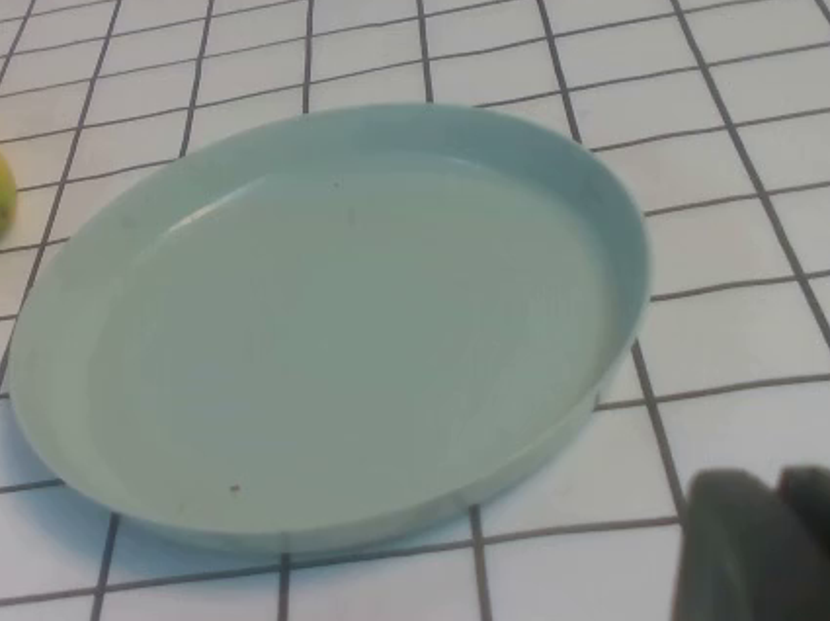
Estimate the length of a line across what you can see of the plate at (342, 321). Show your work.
Actual size ≈ 17.9 cm
Edge pixels: (16, 409), (647, 252)
Apparent size = √((647 − 16)² + (409 − 252)²) = 650 px
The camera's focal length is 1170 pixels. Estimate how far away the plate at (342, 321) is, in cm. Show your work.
Distance from the camera = focal length × actual size / apparent size = 1170 × 17.9 / 650 = 32.2 cm
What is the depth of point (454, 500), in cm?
27.4
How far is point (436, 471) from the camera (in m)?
0.293
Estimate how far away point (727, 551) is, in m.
0.103
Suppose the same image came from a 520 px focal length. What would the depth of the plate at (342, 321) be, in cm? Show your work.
Distance from the camera = focal length × actual size / apparent size = 520 × 17.9 / 650 = 14.3 cm
